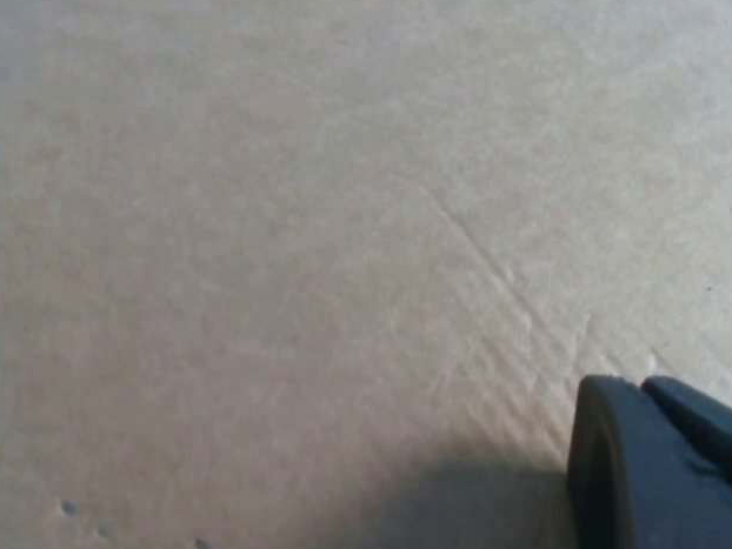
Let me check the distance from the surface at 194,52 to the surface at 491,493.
About 10.9 centimetres
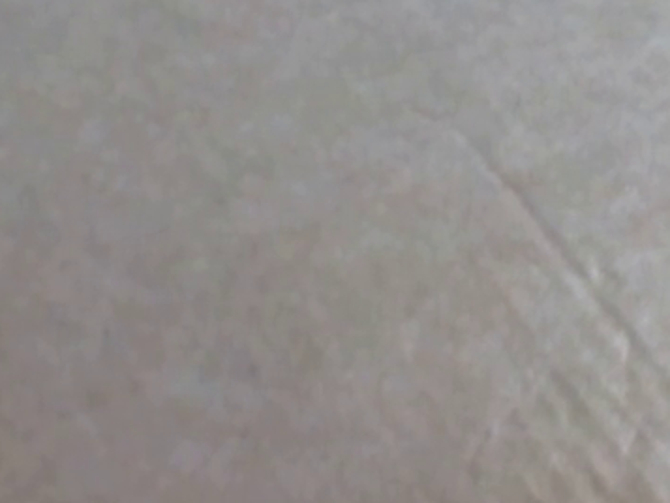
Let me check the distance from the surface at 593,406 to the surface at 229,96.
About 5.8 centimetres
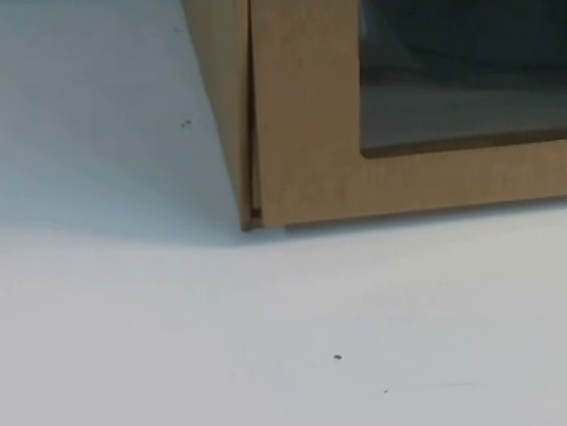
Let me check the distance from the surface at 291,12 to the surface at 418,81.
About 7.1 centimetres
